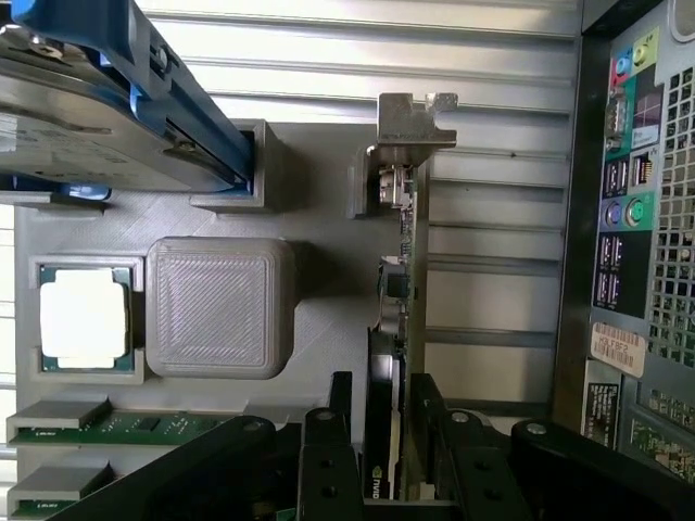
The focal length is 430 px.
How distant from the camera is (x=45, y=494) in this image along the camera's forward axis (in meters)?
0.204

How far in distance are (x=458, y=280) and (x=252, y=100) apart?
0.148 m

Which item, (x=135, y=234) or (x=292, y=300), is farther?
(x=135, y=234)

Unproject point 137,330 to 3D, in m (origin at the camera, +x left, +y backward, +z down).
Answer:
(0.108, -0.220, 0.034)

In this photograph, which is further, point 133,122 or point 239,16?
point 239,16

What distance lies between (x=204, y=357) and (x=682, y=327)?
0.551 feet

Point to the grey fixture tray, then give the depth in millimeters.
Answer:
(315, 194), 223 millimeters

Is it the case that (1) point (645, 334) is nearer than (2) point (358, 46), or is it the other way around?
(1) point (645, 334)

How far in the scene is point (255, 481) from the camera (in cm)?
9.6

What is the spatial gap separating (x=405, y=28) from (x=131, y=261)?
188mm

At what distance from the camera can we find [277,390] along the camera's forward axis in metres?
0.227

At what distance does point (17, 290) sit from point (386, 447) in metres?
0.210

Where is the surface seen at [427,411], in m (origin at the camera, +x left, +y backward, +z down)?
(-0.022, -0.116, 0.040)

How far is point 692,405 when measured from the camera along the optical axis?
5.87 inches

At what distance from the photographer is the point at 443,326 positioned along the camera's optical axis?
0.233 m

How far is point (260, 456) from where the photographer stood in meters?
0.095

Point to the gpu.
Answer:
(397, 244)

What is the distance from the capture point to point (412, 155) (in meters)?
0.121

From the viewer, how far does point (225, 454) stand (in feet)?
0.293
